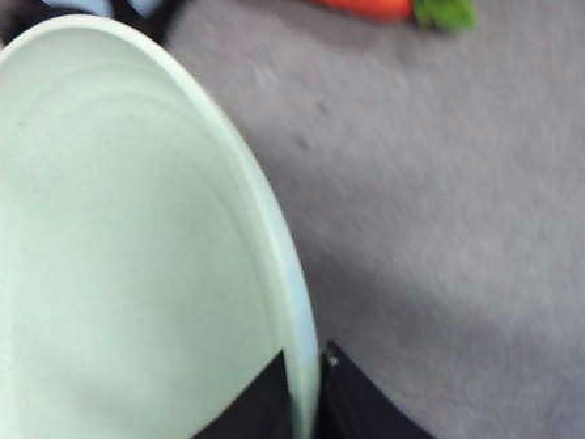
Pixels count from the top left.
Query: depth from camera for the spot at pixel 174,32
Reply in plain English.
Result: 40.8 cm from the camera.
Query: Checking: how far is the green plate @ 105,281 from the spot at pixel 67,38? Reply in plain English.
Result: About 7.4 cm.
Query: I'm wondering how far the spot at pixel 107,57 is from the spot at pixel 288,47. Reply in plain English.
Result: Roughly 22.9 cm.
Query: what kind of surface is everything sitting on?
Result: It's a plain grey surface.
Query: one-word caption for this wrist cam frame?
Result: Tableware
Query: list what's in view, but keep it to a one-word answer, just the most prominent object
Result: Plate
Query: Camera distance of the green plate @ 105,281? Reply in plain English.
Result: 19.4 cm, roughly.
